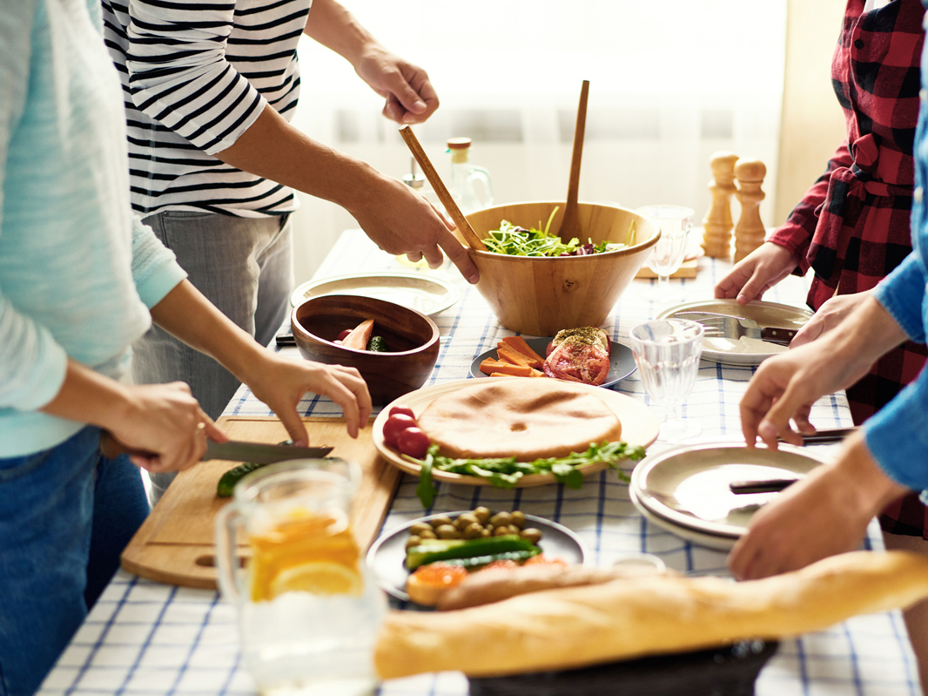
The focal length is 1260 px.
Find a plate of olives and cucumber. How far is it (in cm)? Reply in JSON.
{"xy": [467, 544], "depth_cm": 126.5}
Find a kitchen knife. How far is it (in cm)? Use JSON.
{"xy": [228, 451], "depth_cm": 136.4}
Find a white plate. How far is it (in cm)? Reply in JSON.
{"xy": [617, 402], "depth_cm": 160.8}
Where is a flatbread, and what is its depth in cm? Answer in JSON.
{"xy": [518, 419], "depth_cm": 154.1}
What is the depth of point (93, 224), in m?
1.268
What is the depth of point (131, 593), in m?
1.271
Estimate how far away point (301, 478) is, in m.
1.106
